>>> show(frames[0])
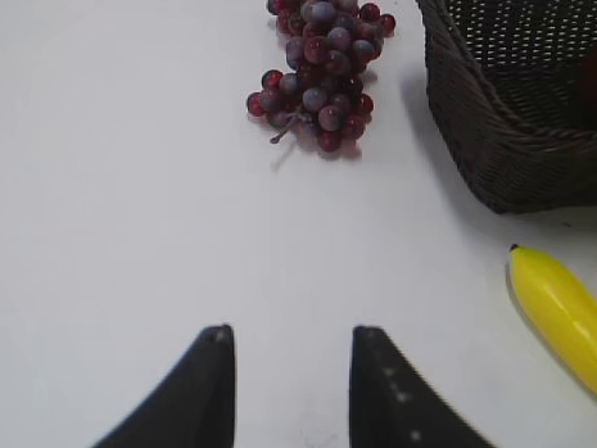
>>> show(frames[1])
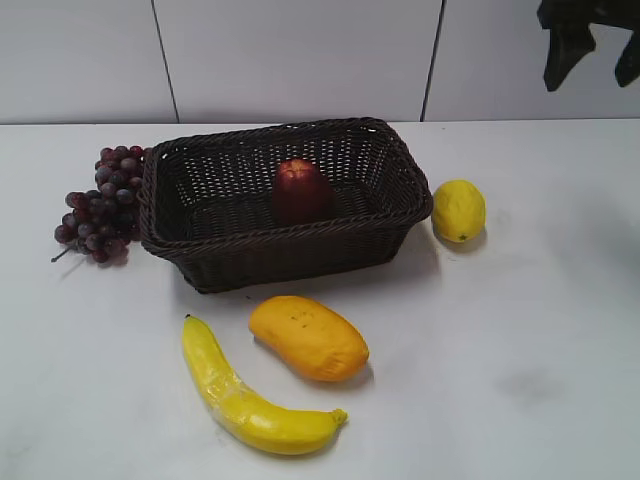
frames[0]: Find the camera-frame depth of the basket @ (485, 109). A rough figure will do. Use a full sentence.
The camera depth at the basket @ (485, 109) is 37 cm.

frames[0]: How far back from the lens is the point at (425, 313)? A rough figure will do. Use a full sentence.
The point at (425, 313) is at a depth of 38 cm.

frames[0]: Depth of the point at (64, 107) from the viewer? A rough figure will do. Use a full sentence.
The camera depth at the point at (64, 107) is 45 cm.

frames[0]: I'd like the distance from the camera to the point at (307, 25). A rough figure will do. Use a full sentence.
The camera depth at the point at (307, 25) is 46 cm.

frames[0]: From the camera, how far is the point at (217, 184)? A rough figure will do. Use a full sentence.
The estimated depth of the point at (217, 184) from the camera is 42 cm.

